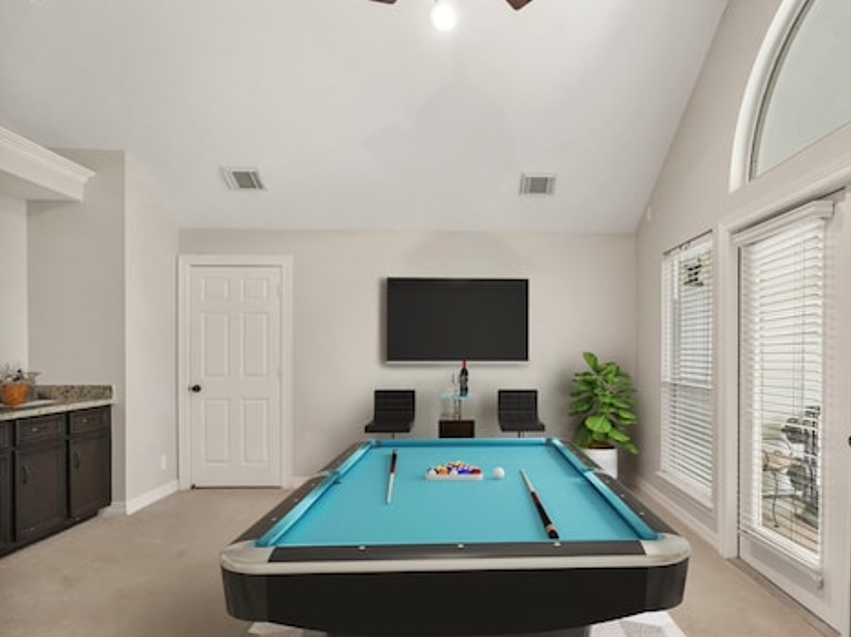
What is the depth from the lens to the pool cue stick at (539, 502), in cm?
177.5
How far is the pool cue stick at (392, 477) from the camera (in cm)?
211.7
